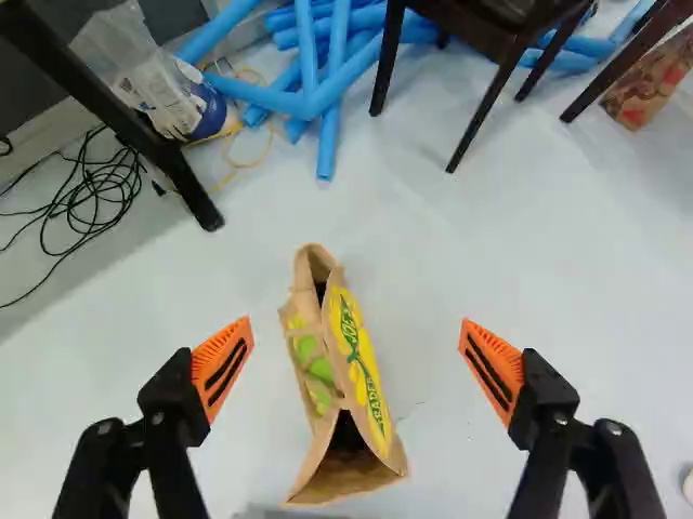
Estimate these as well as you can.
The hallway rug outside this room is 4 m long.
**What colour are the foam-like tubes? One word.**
Blue

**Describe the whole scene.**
A brown bag with yellow and green printing sits on a pale floor between two black gripper fingers with orange tips. Behind it are dark furniture legs, a pile of blue tubes and a clear plastic bag with something blue and white. A tangle of black cable lies on the left, and a brown and red bag is at the upper right.

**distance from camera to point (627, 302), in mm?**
819 mm

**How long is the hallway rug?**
4 m

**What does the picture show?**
Two orange-tipped gripper fingers are on either side of a brown paper bag with yellow and green printing on a pale floor.

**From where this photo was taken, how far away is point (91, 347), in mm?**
762 mm

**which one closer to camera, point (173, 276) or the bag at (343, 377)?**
The bag at (343, 377)

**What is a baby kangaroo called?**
A joey

